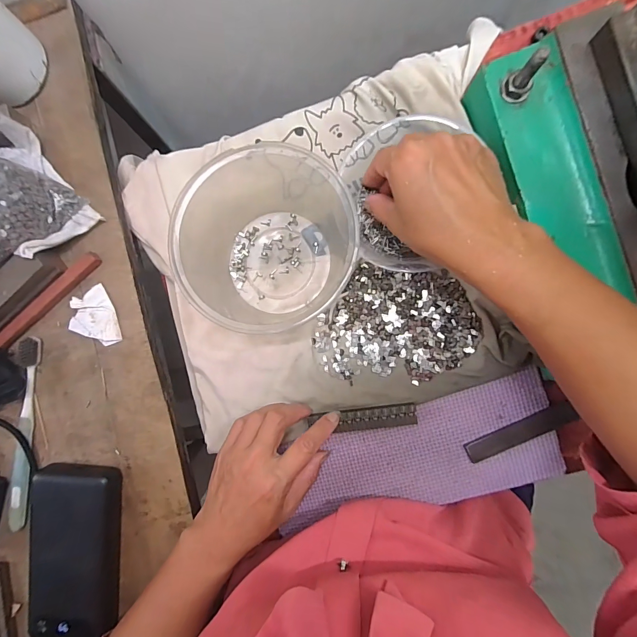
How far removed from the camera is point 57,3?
31.3cm

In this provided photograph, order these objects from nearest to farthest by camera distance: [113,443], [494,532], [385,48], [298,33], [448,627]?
[448,627] < [113,443] < [494,532] < [298,33] < [385,48]

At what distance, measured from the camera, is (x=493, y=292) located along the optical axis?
8.82 inches

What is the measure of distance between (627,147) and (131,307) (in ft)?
1.31

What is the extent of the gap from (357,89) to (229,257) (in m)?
0.20

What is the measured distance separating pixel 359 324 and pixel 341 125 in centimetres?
18.8

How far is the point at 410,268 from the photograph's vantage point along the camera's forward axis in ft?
1.06

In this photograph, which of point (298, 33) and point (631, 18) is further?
point (298, 33)

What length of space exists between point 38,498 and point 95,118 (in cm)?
34.8

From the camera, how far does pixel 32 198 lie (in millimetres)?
274

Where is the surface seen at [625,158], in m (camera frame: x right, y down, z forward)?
(0.212, -0.110, 0.264)

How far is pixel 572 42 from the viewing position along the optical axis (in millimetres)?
268

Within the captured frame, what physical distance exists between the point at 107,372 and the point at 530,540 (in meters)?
0.50

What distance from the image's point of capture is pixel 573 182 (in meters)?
0.28

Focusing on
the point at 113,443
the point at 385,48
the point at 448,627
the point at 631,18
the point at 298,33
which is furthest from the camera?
the point at 385,48

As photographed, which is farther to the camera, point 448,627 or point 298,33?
point 298,33

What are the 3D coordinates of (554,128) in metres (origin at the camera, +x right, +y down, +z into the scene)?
(0.171, -0.137, 0.276)

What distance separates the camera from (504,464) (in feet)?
1.06

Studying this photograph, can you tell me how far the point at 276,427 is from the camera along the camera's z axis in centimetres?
27.4

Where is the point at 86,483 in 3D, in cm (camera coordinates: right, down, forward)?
(-20.2, 14.4, 27.9)

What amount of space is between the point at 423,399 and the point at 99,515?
1.015ft

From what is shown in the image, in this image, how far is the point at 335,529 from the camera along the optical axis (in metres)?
0.28
